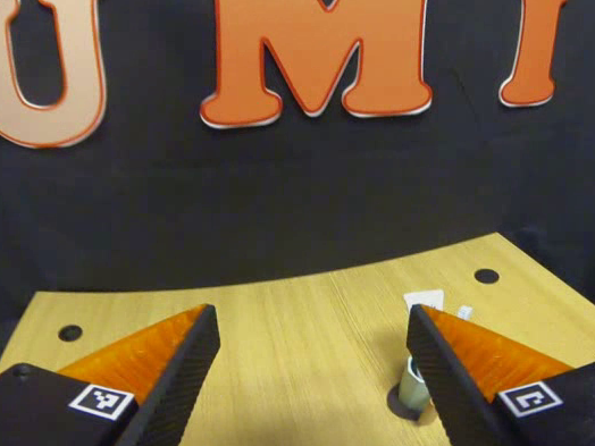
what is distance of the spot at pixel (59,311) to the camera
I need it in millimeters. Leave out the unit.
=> 644
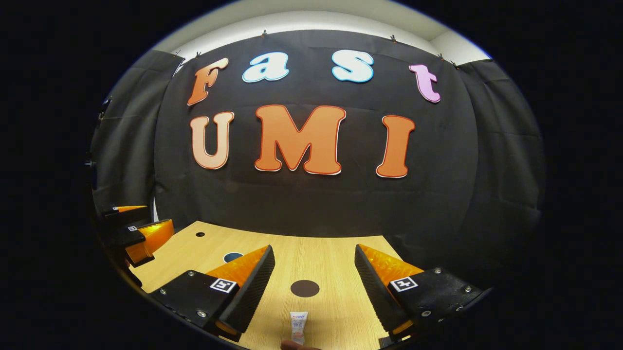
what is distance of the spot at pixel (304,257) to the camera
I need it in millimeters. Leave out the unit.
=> 539
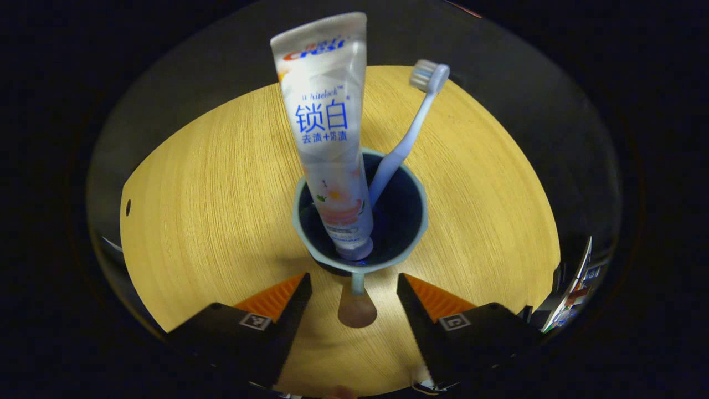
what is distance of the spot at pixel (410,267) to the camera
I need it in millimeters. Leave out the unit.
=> 188
